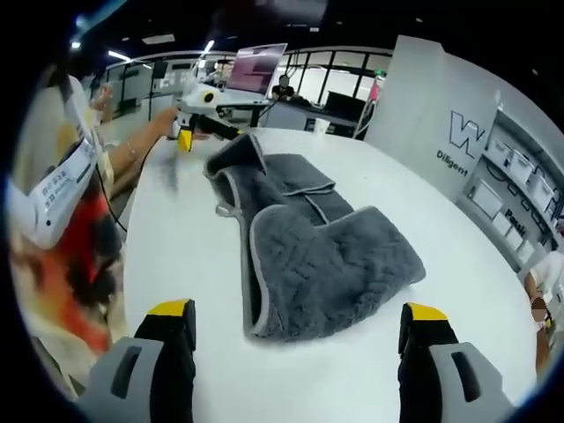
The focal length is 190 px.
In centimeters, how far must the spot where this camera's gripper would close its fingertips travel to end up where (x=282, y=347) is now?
7.3

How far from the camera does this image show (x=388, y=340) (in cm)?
16.6

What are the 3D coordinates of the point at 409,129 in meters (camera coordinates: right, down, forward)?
(1.656, -1.277, 2.025)

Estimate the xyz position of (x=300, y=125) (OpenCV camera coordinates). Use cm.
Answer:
(11.6, -120.0, 216.9)

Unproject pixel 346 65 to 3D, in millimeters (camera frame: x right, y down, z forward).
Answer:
(1223, -3433, 2969)

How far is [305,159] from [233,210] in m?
0.249

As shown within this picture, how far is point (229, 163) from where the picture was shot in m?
0.337

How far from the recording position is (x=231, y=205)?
0.954 ft

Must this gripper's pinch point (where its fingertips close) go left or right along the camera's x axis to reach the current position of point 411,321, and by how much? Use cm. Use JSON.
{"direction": "right", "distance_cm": 5.5}

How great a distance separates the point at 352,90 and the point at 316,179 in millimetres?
3996

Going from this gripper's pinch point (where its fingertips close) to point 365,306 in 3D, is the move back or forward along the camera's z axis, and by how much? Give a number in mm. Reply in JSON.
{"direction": "forward", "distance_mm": 47}

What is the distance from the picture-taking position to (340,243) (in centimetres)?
26.0

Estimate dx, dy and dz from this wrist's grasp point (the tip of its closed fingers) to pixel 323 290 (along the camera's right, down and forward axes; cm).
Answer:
(2.1, 1.6, 5.0)

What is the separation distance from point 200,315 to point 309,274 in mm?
121

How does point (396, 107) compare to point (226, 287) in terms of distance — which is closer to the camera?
point (226, 287)

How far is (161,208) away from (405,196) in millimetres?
652

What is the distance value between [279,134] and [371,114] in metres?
2.311

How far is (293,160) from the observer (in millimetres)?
436

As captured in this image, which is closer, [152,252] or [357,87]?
[152,252]

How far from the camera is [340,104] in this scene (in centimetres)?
304.9

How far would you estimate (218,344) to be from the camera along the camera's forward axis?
136 mm

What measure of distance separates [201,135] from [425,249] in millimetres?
563

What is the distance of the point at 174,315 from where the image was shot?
0.243 feet

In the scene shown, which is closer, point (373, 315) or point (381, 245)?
point (373, 315)

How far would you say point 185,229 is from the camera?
0.760 feet

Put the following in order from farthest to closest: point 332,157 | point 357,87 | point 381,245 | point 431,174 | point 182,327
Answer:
1. point 357,87
2. point 431,174
3. point 332,157
4. point 381,245
5. point 182,327

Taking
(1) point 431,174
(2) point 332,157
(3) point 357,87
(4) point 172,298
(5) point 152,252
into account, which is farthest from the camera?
(3) point 357,87
